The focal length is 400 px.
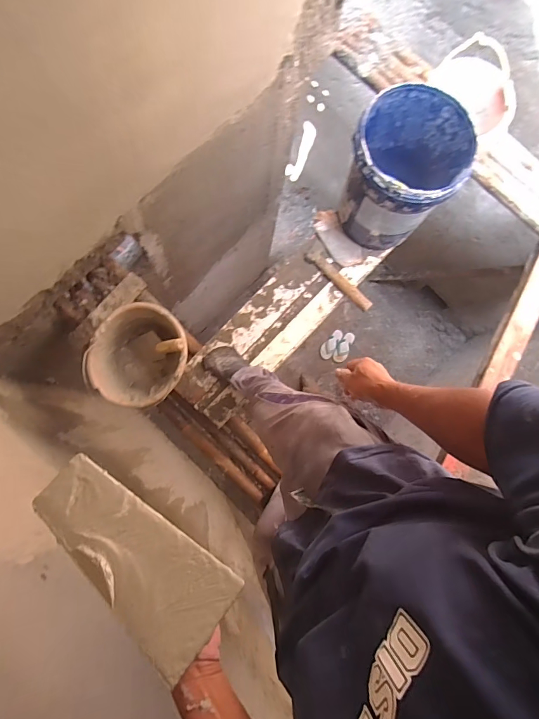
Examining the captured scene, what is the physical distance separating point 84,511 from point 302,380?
85.37 inches

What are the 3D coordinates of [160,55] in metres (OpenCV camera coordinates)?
(-0.211, -0.589, 0.804)

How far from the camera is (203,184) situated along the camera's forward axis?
1279mm

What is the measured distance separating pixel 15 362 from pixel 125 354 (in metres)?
0.368

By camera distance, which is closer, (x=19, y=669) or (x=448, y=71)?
(x=19, y=669)

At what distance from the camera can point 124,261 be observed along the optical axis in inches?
53.85

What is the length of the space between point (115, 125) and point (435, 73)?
103.5 cm

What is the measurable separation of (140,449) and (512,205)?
1719 mm

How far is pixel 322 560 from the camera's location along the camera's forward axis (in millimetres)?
390

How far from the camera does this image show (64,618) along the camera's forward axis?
0.638 meters

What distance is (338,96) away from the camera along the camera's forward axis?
6.802ft

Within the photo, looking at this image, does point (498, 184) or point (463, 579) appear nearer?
point (463, 579)

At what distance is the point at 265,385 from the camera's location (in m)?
0.952

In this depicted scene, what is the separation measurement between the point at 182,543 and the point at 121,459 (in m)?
1.082

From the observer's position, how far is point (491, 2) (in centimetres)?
131.1

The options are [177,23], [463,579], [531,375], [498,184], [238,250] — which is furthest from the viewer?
[238,250]

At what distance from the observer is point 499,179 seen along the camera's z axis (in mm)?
1368

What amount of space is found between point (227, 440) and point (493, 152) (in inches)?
50.89

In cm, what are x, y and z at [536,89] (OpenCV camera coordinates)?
(94.3, -95.1, 141.1)

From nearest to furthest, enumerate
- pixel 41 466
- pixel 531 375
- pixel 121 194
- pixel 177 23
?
pixel 177 23
pixel 41 466
pixel 121 194
pixel 531 375

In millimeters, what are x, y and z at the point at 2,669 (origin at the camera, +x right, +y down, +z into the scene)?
(-344, 402, 503)

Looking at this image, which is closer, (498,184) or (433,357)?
(498,184)

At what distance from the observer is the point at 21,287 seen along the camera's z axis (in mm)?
997
